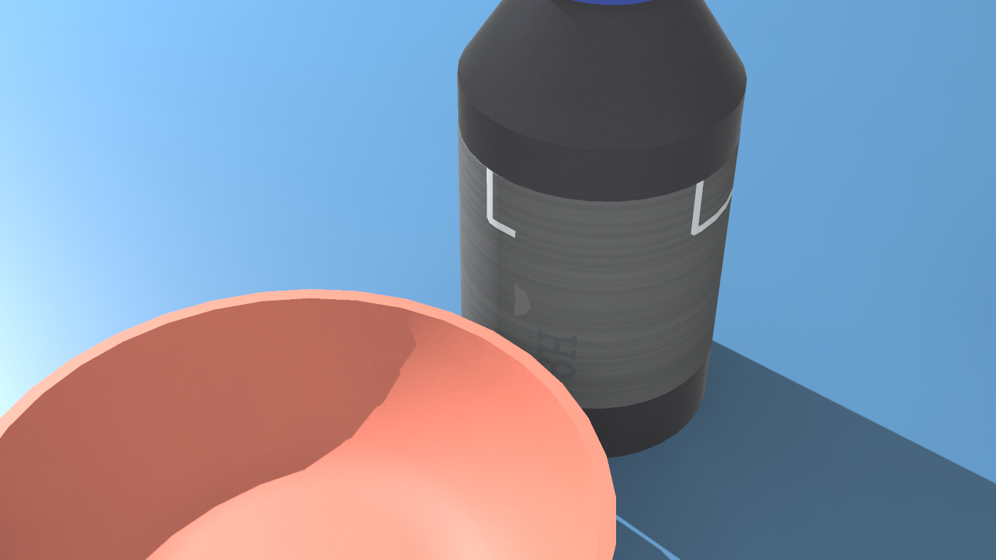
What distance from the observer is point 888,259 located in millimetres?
345

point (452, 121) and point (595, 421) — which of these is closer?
point (595, 421)

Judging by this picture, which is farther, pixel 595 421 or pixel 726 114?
pixel 595 421

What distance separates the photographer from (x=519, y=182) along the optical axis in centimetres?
25.2

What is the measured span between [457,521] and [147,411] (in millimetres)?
67

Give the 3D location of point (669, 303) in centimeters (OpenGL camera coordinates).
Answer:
(3.4, -0.5, -26.8)

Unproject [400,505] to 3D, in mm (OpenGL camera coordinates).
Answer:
(-20, -45, -275)

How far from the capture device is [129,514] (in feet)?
0.883

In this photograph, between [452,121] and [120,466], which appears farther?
[452,121]

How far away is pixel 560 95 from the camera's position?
24.2cm

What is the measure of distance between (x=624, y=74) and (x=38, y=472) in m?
0.133

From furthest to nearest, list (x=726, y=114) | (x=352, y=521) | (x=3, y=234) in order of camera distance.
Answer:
(x=3, y=234) > (x=352, y=521) > (x=726, y=114)

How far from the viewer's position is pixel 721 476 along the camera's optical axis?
0.287 meters

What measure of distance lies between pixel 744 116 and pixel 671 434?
0.438 feet

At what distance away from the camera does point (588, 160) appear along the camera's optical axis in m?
0.243

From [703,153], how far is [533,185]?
3.2 centimetres

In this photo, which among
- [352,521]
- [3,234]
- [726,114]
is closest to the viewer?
[726,114]

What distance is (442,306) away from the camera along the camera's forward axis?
1.082 feet

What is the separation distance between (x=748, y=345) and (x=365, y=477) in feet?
0.318

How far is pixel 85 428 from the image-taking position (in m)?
0.270

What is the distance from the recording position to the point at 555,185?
0.815ft

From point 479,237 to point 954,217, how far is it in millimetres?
152

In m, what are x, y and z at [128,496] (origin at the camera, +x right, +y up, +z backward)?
(-0.073, -0.043, -0.271)
